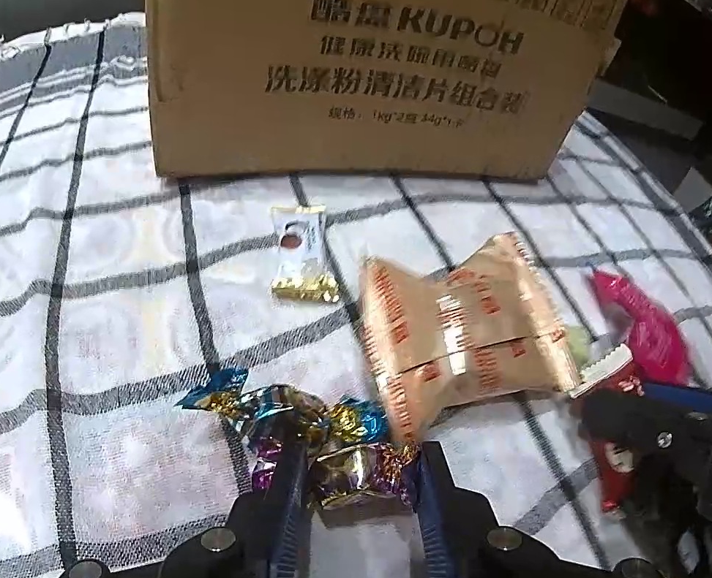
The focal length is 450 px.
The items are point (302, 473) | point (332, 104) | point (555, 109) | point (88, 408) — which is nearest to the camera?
point (302, 473)

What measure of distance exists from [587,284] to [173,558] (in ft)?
0.76

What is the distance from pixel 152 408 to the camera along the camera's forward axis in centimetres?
13.6

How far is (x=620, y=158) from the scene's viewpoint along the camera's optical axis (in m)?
0.36

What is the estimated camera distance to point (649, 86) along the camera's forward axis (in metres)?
2.35

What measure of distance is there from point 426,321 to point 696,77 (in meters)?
3.70

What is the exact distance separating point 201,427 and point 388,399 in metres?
0.06

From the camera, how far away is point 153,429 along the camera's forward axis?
0.13m

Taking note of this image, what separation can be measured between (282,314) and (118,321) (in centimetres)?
6.5

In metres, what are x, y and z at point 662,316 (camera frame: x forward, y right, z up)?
(0.181, 0.148, -0.009)

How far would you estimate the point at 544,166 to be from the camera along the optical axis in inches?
10.33

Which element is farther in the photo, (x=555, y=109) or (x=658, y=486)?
(x=555, y=109)

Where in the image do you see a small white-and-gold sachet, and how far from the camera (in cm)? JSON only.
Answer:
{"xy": [301, 255], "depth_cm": 18.3}

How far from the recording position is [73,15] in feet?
1.32

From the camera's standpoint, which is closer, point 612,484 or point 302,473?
point 302,473

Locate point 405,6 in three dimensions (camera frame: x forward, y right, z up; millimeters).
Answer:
(167, 21, 123)

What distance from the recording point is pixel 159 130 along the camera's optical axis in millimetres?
183

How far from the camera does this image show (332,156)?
0.22 metres

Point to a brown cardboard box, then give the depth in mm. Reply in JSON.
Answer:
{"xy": [366, 36], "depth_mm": 175}
